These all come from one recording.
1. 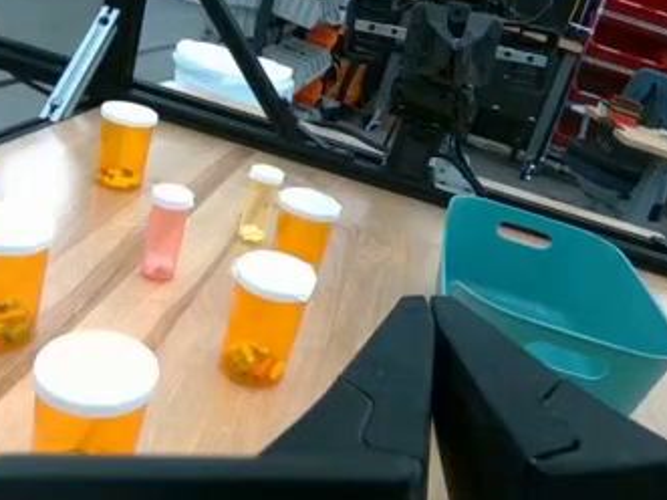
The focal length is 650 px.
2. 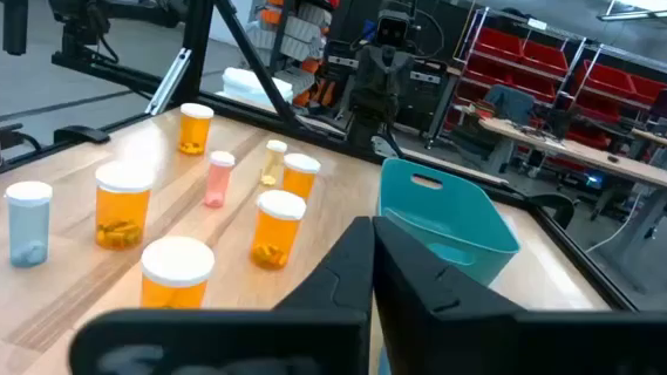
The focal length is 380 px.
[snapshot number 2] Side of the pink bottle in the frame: left.
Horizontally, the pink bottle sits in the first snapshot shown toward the left.
